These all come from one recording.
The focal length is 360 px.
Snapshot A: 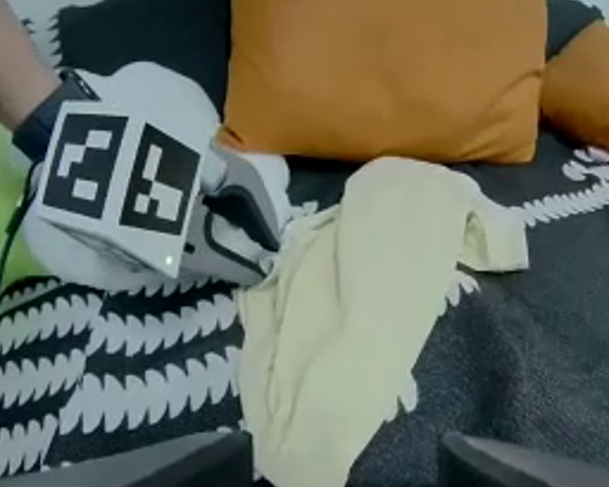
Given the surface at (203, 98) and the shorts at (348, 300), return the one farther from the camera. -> The surface at (203, 98) is more distant.
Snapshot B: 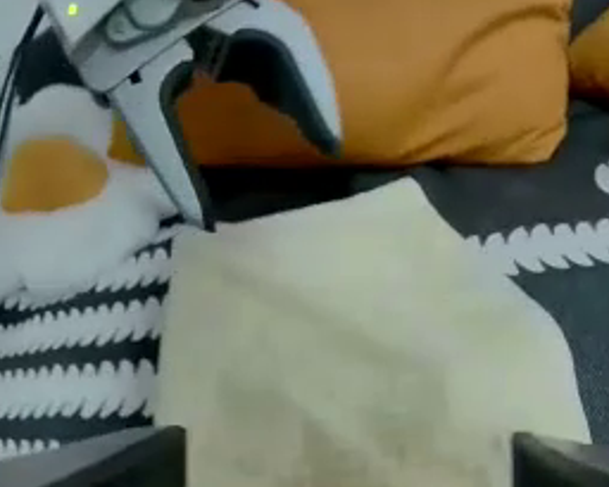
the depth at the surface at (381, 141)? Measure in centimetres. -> Its depth is about 34.7 cm.
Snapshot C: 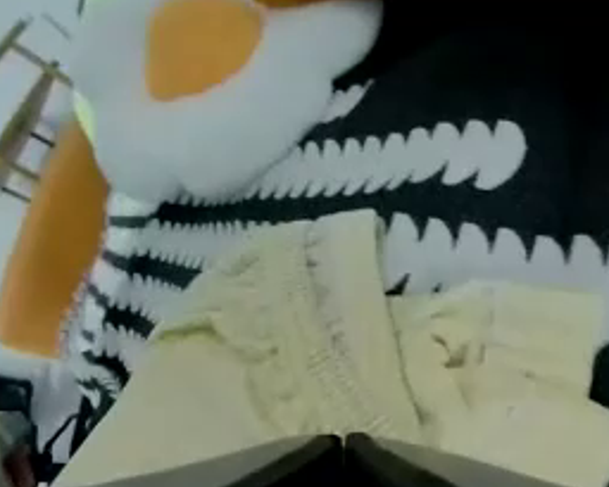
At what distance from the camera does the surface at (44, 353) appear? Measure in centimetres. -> Looks like 64.3 cm.
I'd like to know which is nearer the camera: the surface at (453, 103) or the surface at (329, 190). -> It looks like the surface at (453, 103) is nearer.
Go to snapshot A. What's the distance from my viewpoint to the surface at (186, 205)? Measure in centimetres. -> It's 21.8 cm away.
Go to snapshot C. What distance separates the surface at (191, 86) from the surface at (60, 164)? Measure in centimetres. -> Estimated: 49.9 cm.
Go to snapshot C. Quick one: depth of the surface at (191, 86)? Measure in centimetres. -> Roughly 35.1 cm from the viewpoint.
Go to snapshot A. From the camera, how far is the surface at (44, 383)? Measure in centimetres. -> Depth: 28.1 cm.
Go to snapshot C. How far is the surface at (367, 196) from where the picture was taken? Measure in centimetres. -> Looks like 23.0 cm.
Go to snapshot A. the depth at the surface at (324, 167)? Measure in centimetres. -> Around 54.7 cm.
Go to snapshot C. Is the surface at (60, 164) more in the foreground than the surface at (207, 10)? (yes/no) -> no
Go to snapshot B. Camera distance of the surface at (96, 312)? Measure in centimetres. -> Depth: 31.5 cm.
